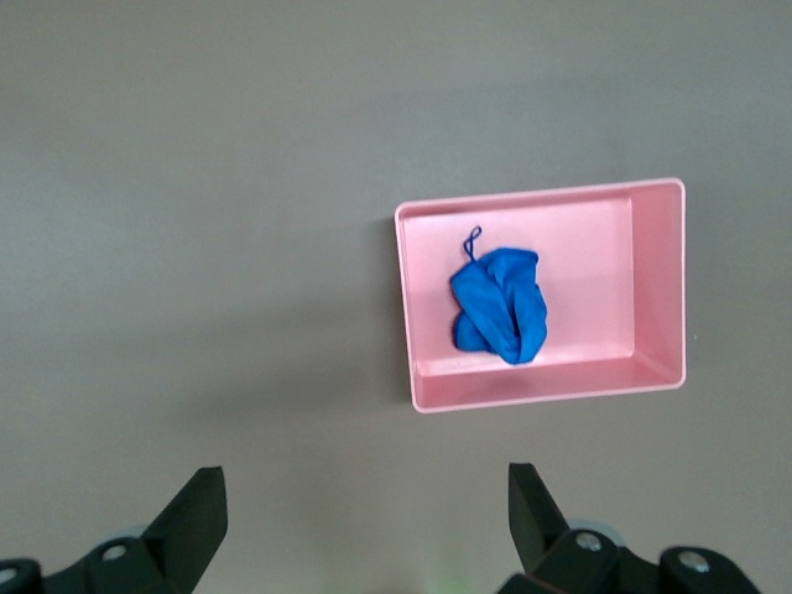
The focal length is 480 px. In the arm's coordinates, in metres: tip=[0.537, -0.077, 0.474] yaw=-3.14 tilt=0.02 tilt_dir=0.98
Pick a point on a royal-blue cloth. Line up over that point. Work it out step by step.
Royal-blue cloth: pixel (501, 321)
Spot straight below the gripper: (391, 296)
Offset right in the image: about 0.135 m
Offset up in the image: about -0.025 m
Image right, in the arm's axes = (cos(yaw), sin(yaw)) = (cos(-3.14), sin(-3.14)) = (-1.000, -0.002)
Image up, in the arm's axes = (-sin(yaw), cos(yaw)) = (0.002, -1.000)
Move = offset right * image right + offset up * image up = 0.135 * (-1.000, -0.002) + (-0.025) * (0.002, -1.000) = (-0.135, 0.025) m
Target = tip + move = (0.537, -0.077) + (-0.135, 0.025) = (0.402, -0.052) m
Distance to move = sqrt((-0.135)^2 + 0.025^2) = 0.137 m
Already lined up (within 0.02 m)? 0.137 >= 0.02, so no
